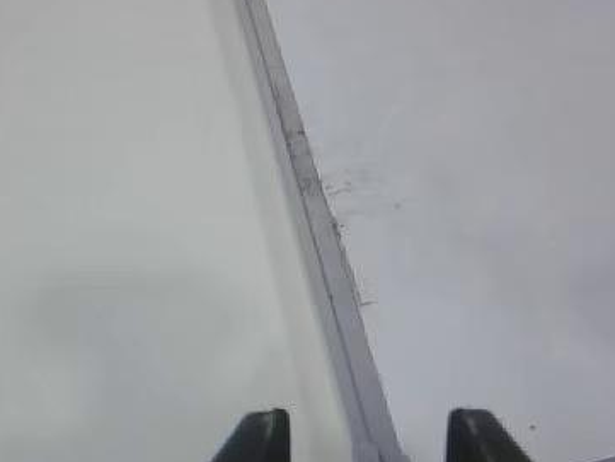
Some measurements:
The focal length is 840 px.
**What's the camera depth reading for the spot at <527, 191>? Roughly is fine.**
40 cm.

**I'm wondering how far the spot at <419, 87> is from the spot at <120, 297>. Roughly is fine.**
19 cm.

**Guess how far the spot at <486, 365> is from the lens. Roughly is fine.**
34 cm.

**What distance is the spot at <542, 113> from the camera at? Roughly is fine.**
43 cm.

